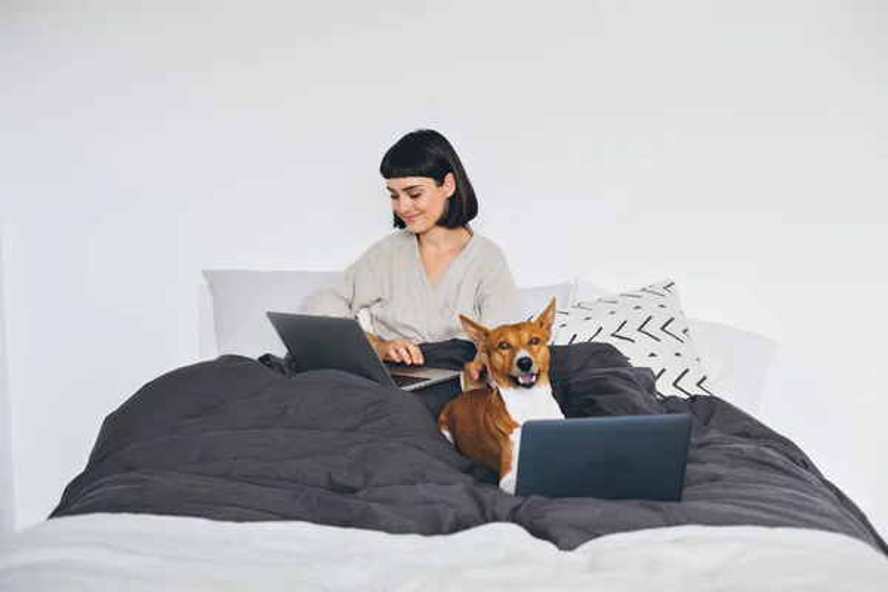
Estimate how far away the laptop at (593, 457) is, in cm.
149.6
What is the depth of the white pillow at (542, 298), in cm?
297.7
